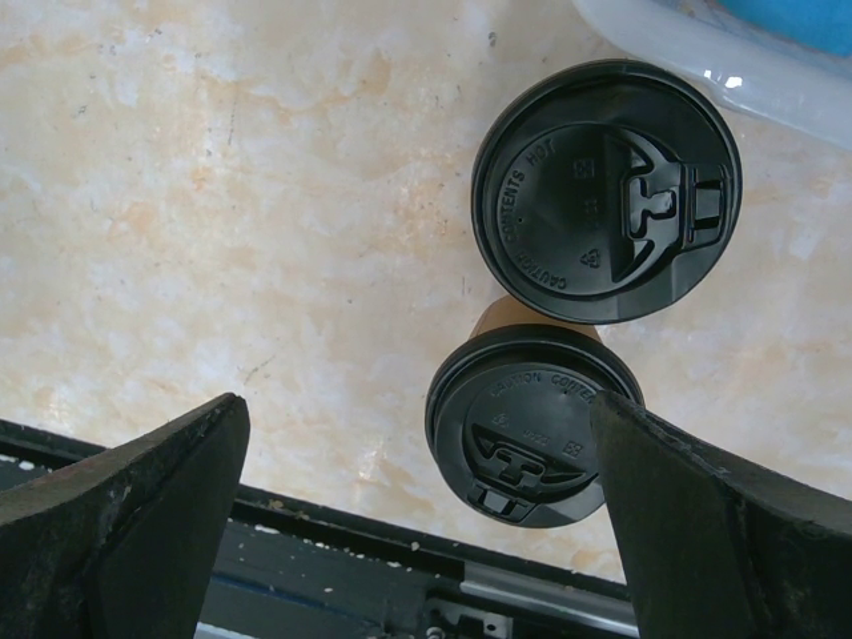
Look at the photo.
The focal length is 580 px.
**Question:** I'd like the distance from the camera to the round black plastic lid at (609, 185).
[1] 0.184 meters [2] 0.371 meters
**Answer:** 1

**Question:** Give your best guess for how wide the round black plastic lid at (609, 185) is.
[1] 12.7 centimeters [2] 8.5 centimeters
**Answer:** 2

